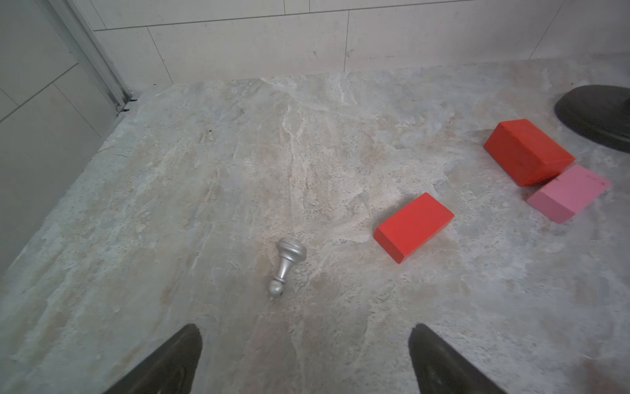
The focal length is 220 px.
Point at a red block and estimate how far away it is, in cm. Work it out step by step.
Position in the image: (414, 227)
Opposite edges: (384, 249), (440, 203)
Size in the image = √((440 − 384)² + (249 − 203)²) = 72 px
Actual size ≈ 6.0 cm
Distance = focal length × actual size / size in the image = 220 × 6.0 / 72 = 18.3 cm
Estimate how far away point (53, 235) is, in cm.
19.9
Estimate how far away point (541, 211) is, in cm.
18.6
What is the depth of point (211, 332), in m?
0.147
